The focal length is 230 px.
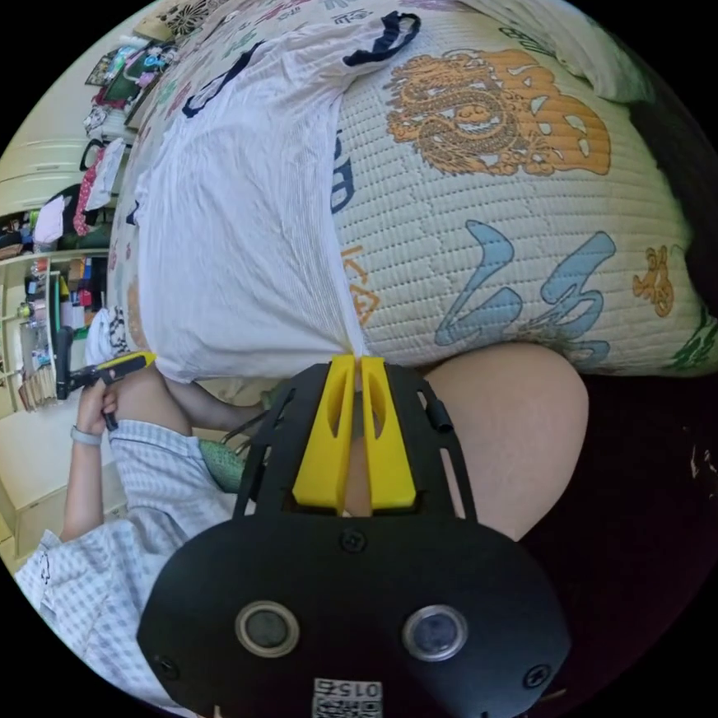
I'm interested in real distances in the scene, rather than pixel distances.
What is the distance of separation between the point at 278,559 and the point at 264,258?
0.22 m

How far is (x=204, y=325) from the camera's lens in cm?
26.4

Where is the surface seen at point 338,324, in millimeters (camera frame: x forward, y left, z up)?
(192, 17, 29)

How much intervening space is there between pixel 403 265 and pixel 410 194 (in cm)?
5.3

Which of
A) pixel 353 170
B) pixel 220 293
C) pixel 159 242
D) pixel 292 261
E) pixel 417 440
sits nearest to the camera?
pixel 417 440

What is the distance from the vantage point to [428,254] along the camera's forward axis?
0.465ft

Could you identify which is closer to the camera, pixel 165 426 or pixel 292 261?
pixel 292 261

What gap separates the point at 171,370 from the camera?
360mm

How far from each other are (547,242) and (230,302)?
0.29 m

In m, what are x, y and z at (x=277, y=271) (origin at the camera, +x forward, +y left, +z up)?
(0.197, 0.075, 0.081)

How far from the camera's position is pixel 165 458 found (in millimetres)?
271

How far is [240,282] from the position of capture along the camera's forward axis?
21.8 cm

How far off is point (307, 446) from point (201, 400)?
1.918 feet

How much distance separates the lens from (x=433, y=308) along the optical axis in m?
0.15

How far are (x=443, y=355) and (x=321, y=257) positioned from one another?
125mm

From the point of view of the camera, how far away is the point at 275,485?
0.06 metres

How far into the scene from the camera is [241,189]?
191mm

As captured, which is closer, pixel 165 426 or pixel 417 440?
pixel 417 440

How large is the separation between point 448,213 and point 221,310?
252 millimetres

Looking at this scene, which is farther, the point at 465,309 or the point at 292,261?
the point at 292,261

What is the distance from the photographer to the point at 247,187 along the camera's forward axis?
187 mm

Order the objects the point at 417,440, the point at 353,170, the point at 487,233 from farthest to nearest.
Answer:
the point at 353,170, the point at 487,233, the point at 417,440

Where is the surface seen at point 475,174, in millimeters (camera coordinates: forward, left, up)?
(117, -80, 125)
